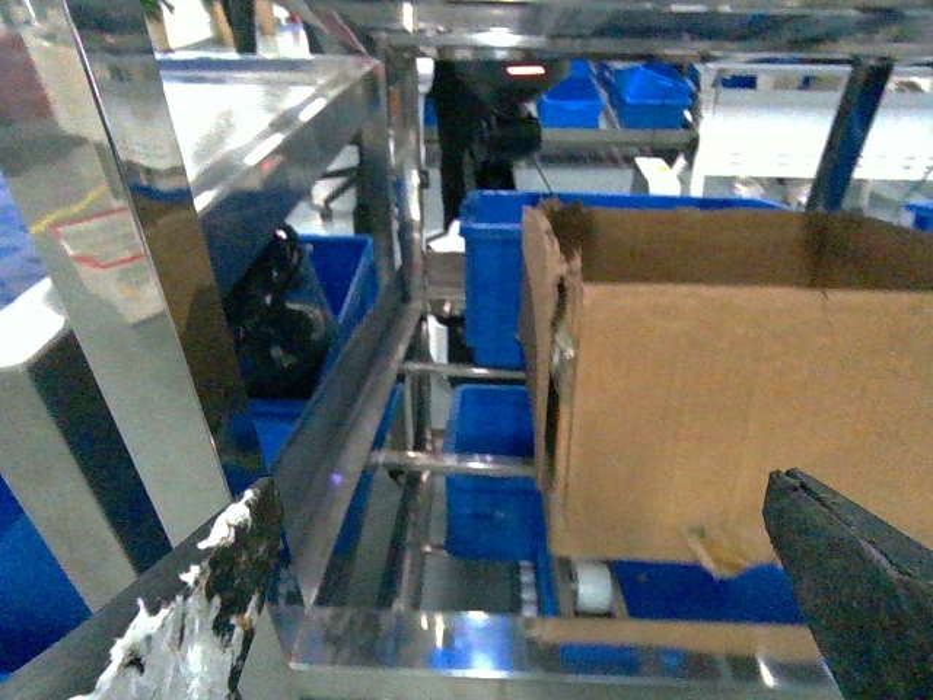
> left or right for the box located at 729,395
right
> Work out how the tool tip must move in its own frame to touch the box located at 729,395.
right: 13.0 cm, down: 11.2 cm and forward: 19.6 cm
